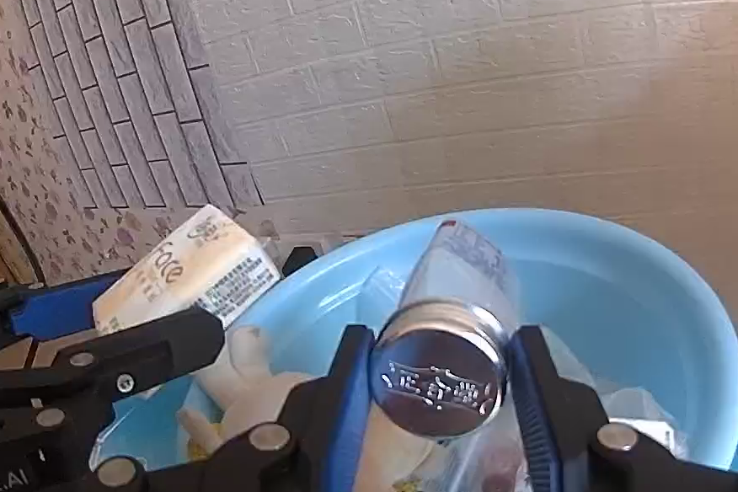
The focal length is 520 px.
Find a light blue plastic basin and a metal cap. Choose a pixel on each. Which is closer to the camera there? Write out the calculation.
Light blue plastic basin: pixel (624, 302), depth ≈ 25.8 cm
Metal cap: pixel (437, 363), depth ≈ 10.3 cm
Comparison: 10.3 < 25.8
Closer to the camera: metal cap
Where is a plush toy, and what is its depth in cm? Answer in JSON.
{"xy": [240, 363], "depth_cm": 23.2}
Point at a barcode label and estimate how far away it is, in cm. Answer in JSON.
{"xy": [254, 275], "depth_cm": 15.2}
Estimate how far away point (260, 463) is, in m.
0.070
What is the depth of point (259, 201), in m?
0.926
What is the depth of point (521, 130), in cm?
71.2
